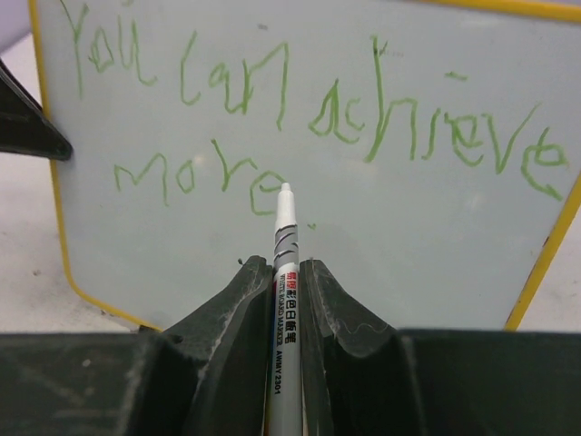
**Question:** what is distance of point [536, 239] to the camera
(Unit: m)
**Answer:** The camera is 0.197 metres from point [536, 239].

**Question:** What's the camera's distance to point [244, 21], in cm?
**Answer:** It's about 21.5 centimetres away.

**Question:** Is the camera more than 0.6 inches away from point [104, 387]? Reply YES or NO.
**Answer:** YES

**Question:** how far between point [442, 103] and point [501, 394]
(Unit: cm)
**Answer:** ~18.5 centimetres

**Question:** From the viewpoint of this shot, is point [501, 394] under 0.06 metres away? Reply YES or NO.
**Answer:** YES

